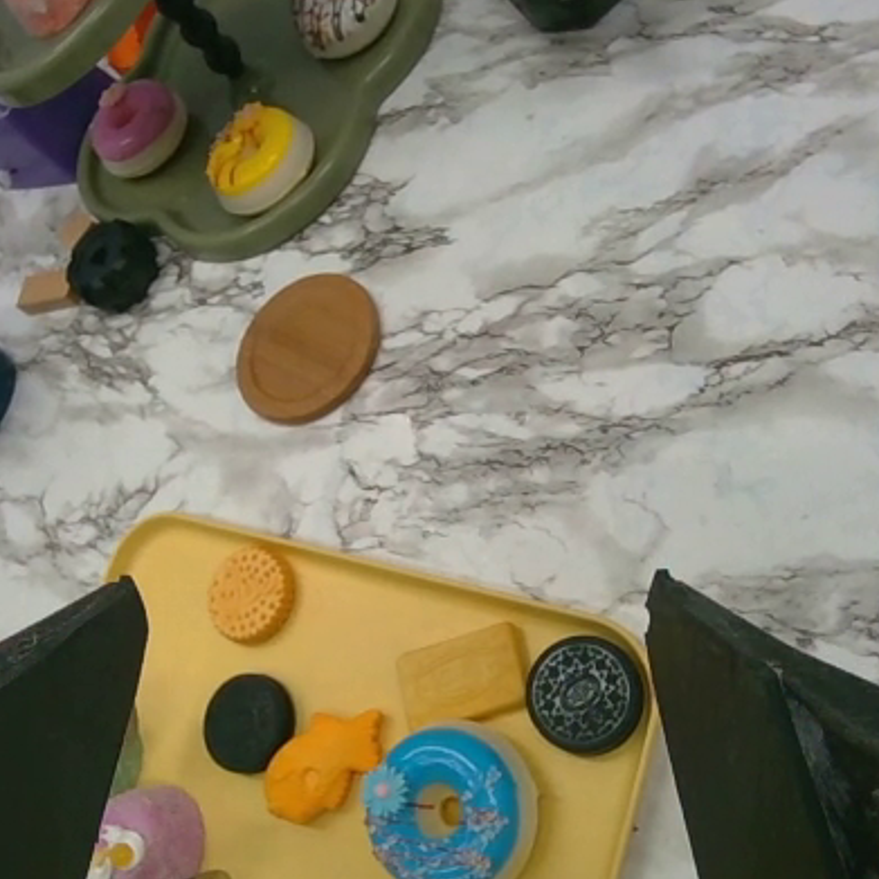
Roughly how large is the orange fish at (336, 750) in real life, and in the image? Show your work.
Actual span ~ 6.3 cm
Opposite edges: (274, 813), (377, 710)
Span in pixels = sqrt((377 - 274)**2 + (813 - 710)**2) = 146 px
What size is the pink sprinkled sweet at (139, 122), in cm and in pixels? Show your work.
Actual span ~ 6.9 cm
Opposite edges: (120, 176), (155, 81)
Span in pixels = sqrt((155 - 120)**2 + (176 - 81)**2) = 101 px
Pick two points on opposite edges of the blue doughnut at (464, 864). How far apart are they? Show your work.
Actual span ~ 6.5 cm
Opposite edges: (367, 813), (536, 813)
Span in pixels = 536 - 367 = 169 px
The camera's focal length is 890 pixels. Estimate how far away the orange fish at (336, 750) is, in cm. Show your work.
Depth = focal length * actual span / span in pixels = 890 * 6.3 / 146 = 38.4 cm
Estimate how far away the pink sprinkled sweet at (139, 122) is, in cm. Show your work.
Depth = focal length * actual span / span in pixels = 890 * 6.9 / 101 = 60.8 cm
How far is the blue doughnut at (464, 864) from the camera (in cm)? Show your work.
Depth = focal length * actual span / span in pixels = 890 * 6.5 / 169 = 34.2 cm
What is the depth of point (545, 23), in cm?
48.3
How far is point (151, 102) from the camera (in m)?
0.592
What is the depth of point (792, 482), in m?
0.350
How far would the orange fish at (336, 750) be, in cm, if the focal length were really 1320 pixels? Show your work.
Depth = focal length * actual span / span in pixels = 1320 * 6.3 / 146 = 57.0 cm
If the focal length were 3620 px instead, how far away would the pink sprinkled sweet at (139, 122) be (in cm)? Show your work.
Depth = focal length * actual span / span in pixels = 3620 * 6.9 / 101 = 247.3 cm
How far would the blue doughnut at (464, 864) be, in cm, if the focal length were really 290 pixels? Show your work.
Depth = focal length * actual span / span in pixels = 290 * 6.5 / 169 = 11.2 cm
